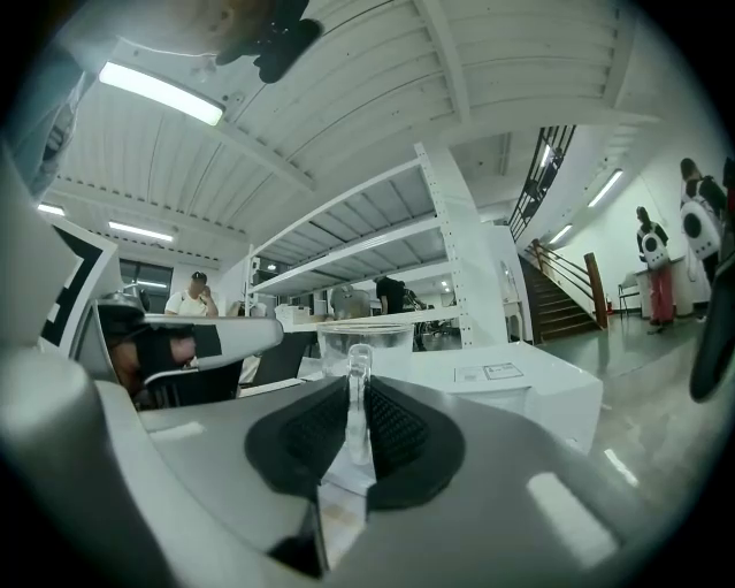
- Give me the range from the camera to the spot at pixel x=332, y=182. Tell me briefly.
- Looks like 6.6 ft.
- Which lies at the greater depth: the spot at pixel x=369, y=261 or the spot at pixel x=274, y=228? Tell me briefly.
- The spot at pixel x=274, y=228 is further away.
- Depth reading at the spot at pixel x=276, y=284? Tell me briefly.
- Its depth is about 4.7 ft.
